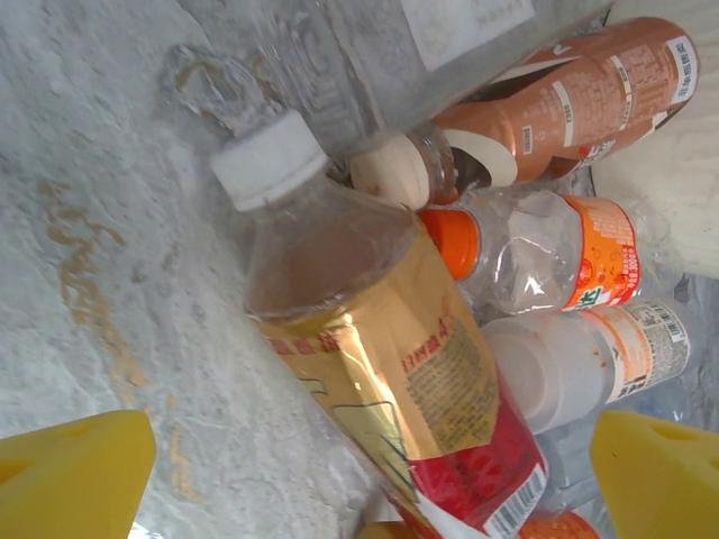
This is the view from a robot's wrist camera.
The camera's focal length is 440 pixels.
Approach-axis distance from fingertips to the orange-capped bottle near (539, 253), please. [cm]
Estimated 11.3cm.
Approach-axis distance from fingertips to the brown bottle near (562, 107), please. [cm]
Estimated 11.6cm.
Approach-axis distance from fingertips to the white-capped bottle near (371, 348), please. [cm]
Estimated 3.4cm.
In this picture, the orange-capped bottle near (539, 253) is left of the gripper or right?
Confirmed: right.
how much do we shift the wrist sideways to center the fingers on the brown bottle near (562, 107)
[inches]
3.0in right or so.
